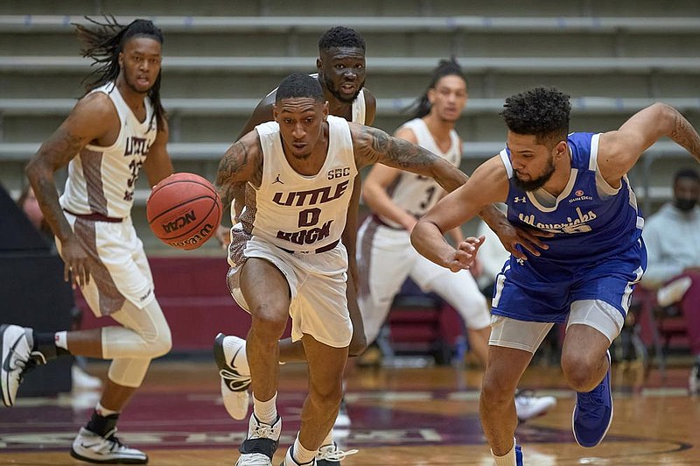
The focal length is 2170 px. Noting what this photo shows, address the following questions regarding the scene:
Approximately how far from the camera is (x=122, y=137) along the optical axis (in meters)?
11.8

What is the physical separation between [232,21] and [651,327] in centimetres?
668

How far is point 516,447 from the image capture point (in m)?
9.28

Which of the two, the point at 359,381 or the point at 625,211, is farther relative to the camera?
the point at 359,381

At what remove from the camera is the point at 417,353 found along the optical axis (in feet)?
77.2

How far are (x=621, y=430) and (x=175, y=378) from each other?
8242 millimetres

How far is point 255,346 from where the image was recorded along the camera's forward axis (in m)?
9.02

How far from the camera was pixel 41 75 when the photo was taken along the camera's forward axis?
26.2m

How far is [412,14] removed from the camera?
90.2 ft

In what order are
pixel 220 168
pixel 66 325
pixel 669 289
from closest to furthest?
pixel 220 168
pixel 66 325
pixel 669 289

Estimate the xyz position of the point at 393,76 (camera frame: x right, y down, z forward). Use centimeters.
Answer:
(53, -192, 2667)

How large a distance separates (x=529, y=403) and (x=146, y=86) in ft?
11.4

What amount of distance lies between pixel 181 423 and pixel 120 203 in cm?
274

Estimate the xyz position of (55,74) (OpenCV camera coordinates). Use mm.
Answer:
(-3556, -1918, 26219)

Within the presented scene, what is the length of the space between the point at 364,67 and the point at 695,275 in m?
9.12

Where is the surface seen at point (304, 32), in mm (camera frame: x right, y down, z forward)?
(-563, -2451, 26609)

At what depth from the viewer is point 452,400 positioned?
16.6m

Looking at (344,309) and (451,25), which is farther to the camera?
(451,25)

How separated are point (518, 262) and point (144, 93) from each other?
10.5 feet

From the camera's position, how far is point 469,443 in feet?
40.1

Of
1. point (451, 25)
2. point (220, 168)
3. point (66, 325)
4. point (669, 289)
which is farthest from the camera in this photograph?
point (451, 25)

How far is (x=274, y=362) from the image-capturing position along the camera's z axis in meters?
9.12

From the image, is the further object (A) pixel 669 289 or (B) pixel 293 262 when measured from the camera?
(A) pixel 669 289
